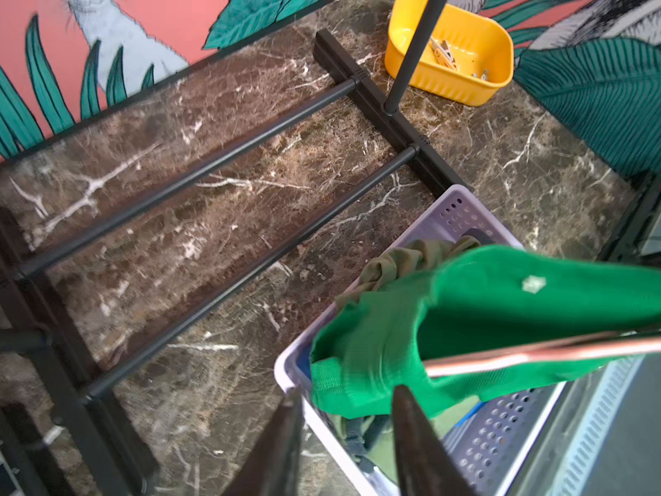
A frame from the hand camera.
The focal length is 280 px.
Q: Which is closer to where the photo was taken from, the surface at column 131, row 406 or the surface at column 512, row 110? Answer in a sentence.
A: I'd say the surface at column 131, row 406.
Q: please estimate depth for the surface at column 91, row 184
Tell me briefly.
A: Approximately 40.8 cm.
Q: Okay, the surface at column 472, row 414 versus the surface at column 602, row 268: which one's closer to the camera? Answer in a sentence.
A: It looks like the surface at column 602, row 268 is nearer.
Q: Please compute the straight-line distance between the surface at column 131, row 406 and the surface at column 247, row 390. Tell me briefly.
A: 13.0 cm
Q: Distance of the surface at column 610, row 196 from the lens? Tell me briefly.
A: Around 52.8 cm.
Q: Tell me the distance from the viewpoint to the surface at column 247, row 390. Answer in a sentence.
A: It's roughly 36.0 cm from the lens.
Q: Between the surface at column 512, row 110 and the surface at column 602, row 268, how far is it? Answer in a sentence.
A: It comes to 56.6 cm.
